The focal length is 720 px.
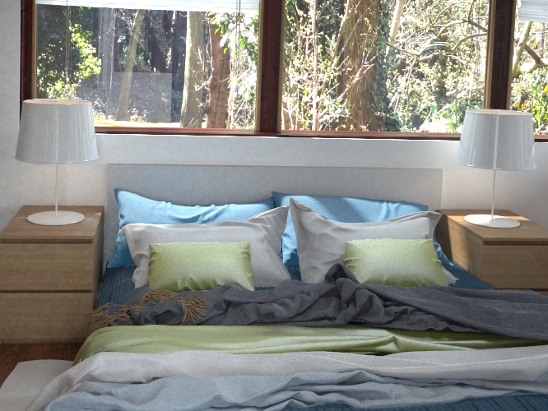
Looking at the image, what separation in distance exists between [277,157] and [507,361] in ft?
6.07

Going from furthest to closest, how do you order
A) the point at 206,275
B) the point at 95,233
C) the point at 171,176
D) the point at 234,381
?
the point at 171,176, the point at 95,233, the point at 206,275, the point at 234,381

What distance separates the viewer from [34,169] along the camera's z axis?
12.5 feet

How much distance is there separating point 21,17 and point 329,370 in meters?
2.45

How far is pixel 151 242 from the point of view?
3.42 meters

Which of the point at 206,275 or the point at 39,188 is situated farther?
the point at 39,188

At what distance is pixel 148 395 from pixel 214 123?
212 centimetres

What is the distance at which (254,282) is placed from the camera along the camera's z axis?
3.38 meters

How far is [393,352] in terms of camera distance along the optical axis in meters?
2.68

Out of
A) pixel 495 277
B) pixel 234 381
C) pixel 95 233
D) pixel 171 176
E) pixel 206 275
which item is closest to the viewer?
pixel 234 381

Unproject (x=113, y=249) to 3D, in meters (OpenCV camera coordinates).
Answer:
(-0.88, 0.24, 3.93)

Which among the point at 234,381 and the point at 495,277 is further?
the point at 495,277

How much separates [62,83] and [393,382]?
2.43 m

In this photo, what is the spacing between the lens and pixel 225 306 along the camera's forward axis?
2.84 metres

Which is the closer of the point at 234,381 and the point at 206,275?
the point at 234,381

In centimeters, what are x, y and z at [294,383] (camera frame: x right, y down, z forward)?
(6, 54, 234)

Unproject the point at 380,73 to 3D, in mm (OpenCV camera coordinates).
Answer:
(617, -763, 4131)

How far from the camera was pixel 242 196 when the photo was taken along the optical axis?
13.1 ft

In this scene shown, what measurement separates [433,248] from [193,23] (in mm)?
1744

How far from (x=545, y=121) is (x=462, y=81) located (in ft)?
1.90

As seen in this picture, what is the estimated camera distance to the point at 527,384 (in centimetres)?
251

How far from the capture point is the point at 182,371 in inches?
92.9

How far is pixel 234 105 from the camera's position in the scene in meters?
4.04
